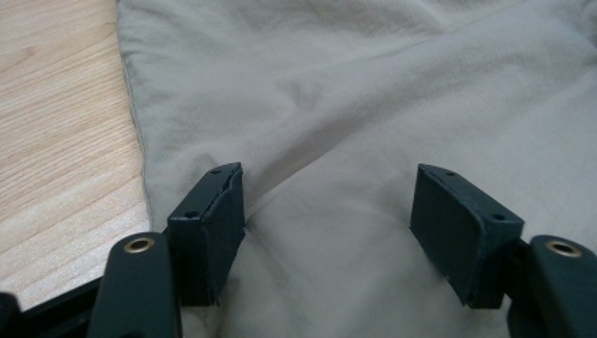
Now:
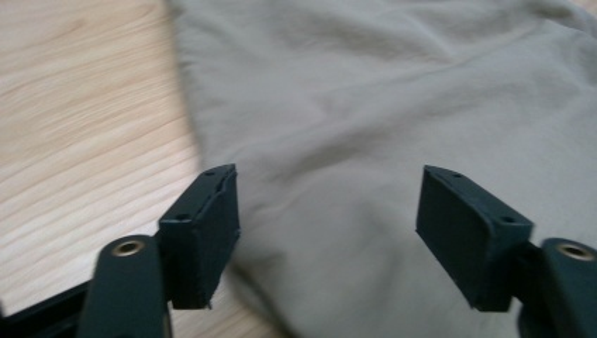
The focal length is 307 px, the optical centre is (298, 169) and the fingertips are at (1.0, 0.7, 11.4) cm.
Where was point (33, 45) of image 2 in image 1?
out of view
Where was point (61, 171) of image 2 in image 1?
out of view
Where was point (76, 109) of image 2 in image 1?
[16, 167]
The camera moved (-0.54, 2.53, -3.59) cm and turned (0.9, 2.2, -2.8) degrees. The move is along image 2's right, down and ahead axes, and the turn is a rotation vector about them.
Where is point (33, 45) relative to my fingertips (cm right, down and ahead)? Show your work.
Same point in image 1: out of view, so can't triangulate
Estimated depth ≈ 17.5 cm
Right of the camera ≈ -15.3 cm
Down from the camera ≈ -7.1 cm
Offset = (right, down, depth) - fingertips = (-15.3, -7.1, 17.5) - (1.0, 0.7, 11.4) = (-16.3, -7.8, 6.1) cm
Between the fingers? no
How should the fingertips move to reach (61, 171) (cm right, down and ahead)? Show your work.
Same point in image 1: out of view, so can't triangulate
Estimated depth ≈ 13.5 cm
Right of the camera ≈ -10.6 cm
Down from the camera ≈ 0.1 cm
Offset = (right, down, depth) - fingertips = (-10.6, 0.1, 13.5) - (1.0, 0.7, 11.4) = (-11.6, -0.6, 2.1) cm
Between the fingers? no
